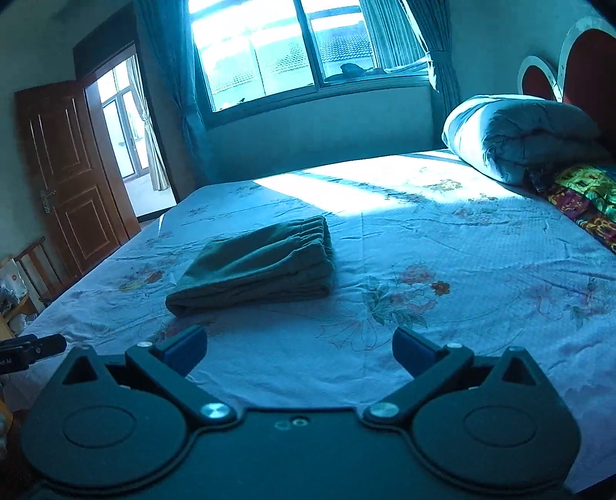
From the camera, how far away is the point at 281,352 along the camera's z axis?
0.34 meters

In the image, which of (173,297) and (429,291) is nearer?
(429,291)

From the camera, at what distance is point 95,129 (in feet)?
6.13

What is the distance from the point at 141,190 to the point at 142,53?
7.977 feet

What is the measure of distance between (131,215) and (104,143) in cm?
75.3

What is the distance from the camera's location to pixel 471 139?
0.73m

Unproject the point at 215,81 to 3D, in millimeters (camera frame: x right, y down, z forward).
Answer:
(-631, -1332, 1735)

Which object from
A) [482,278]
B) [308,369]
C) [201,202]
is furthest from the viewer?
[201,202]

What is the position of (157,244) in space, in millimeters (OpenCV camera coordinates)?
(-469, -61, 849)

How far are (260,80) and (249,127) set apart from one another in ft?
1.32

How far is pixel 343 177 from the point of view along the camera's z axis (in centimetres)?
104.2

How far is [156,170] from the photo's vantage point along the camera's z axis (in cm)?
333.5

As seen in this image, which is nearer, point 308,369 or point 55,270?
point 308,369

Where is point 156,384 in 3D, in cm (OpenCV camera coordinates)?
(-3.9, 3.3, 6.6)

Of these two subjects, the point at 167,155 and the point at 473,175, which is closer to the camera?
the point at 473,175

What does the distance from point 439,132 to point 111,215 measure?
2.63 metres

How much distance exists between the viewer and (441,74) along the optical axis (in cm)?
128.8

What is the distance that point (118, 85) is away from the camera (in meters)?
2.89

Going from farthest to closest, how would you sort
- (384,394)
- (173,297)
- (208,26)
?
(208,26), (173,297), (384,394)

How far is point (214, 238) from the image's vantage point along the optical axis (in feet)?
2.53

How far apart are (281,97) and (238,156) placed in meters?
0.49

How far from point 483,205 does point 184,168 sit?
6.171 ft

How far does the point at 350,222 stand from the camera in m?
0.65
